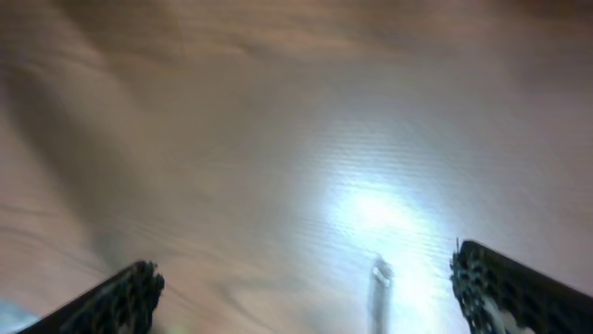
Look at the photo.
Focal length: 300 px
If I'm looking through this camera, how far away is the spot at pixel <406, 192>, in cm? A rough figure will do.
Somewhere near 19 centimetres.
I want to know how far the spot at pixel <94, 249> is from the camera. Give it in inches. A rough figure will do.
Estimated at 16 inches.
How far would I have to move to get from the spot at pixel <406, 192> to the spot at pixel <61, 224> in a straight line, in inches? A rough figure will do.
I get 19 inches.
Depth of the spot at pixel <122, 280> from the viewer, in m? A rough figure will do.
I'd say 0.08 metres.
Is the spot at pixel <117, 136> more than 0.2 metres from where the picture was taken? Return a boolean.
true
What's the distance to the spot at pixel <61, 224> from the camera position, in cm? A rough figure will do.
About 43 centimetres.
